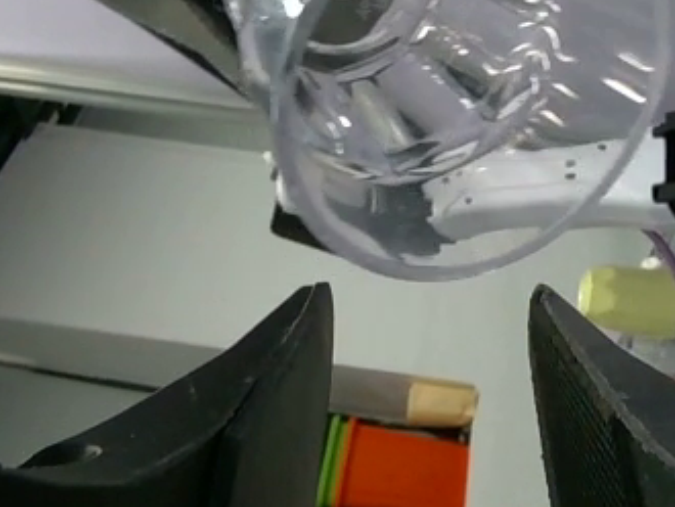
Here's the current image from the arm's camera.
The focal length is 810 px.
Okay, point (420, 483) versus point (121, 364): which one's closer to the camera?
That would be point (420, 483).
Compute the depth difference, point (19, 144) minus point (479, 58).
Around 3.18m deeper.
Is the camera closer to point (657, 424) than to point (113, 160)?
yes
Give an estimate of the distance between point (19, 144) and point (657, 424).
Straight line: 3.55m.
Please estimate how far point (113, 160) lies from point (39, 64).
About 2.37m.
